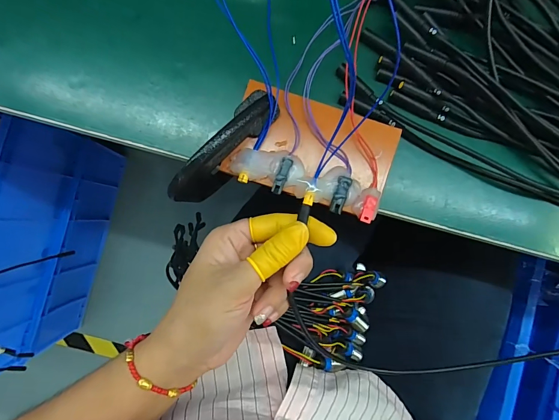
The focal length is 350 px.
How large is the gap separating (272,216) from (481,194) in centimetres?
16.1

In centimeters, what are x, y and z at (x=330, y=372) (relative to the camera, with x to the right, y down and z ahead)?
(5.6, 17.6, 37.5)

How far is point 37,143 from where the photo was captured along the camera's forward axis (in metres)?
0.62

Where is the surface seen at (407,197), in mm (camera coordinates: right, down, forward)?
(98, -10, 267)

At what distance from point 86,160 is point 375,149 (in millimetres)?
724

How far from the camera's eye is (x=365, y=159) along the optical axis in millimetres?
254

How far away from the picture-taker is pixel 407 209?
0.27 meters

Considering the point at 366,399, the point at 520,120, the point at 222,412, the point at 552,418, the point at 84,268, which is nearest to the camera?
the point at 520,120

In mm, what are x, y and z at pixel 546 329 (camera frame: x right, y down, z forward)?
(457, 204, 592)

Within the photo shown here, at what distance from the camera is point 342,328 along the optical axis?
399 mm

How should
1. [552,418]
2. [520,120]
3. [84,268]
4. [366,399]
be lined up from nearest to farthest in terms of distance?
[520,120] < [366,399] < [552,418] < [84,268]

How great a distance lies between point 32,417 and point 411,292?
15.12 inches

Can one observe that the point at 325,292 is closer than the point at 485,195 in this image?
No

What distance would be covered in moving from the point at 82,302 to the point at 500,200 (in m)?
1.00

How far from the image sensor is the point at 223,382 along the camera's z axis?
1.133 feet

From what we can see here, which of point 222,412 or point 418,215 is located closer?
point 418,215

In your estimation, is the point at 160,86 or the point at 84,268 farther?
the point at 84,268

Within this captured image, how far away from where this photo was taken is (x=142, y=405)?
0.24 metres

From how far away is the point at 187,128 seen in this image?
0.26 meters

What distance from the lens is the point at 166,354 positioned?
235mm

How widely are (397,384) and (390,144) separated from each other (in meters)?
0.27

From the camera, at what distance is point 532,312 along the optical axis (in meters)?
0.55

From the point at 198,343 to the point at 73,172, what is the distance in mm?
668
